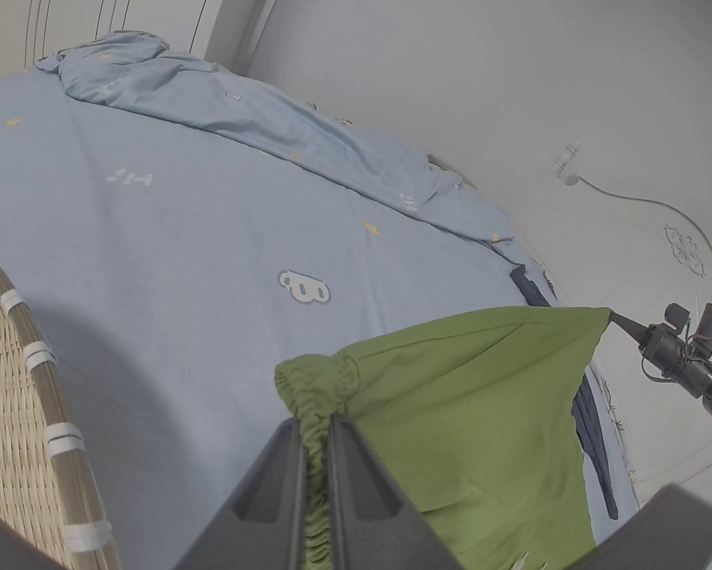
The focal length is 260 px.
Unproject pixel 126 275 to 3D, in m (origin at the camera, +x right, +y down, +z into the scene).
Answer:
(-0.167, -0.008, 0.142)

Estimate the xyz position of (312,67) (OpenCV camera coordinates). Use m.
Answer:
(-0.175, -1.090, 1.033)

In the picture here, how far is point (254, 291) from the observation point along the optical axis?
20.2cm

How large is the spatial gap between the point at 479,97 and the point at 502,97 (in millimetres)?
164

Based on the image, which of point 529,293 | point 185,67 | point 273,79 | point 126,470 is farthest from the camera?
point 273,79

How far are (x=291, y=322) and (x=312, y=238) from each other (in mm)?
123

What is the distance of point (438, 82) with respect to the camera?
1164mm

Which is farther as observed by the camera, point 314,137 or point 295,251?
point 314,137

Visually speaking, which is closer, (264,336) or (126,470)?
(126,470)

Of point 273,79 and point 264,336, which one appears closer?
point 264,336

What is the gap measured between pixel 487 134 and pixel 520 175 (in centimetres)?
37.5

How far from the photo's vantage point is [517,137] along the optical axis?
4.468 ft

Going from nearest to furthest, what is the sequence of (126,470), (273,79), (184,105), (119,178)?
(126,470), (119,178), (184,105), (273,79)

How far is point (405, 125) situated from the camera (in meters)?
1.336

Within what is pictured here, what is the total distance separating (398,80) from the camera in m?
1.144

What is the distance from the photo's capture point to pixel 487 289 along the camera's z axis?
512 millimetres

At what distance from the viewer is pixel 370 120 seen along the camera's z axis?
128.7 cm

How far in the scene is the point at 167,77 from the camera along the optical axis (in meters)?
0.326

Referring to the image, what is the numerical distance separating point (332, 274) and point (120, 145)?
0.321 meters

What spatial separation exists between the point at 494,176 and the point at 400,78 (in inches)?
31.50

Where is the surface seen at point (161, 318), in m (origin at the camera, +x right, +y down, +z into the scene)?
(-0.131, 0.023, 0.142)

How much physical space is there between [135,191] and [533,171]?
1635 mm

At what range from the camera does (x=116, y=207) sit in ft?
0.547
